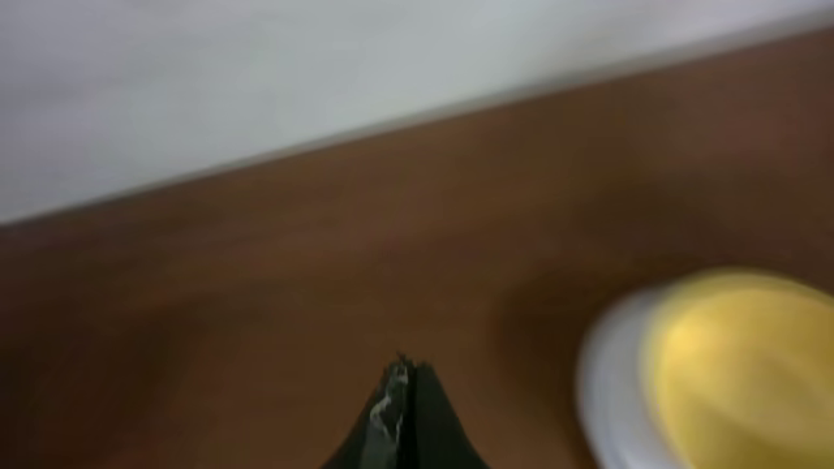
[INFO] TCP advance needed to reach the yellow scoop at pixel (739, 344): 12.1 centimeters.
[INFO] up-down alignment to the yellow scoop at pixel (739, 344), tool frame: Down: 9.2 centimeters.
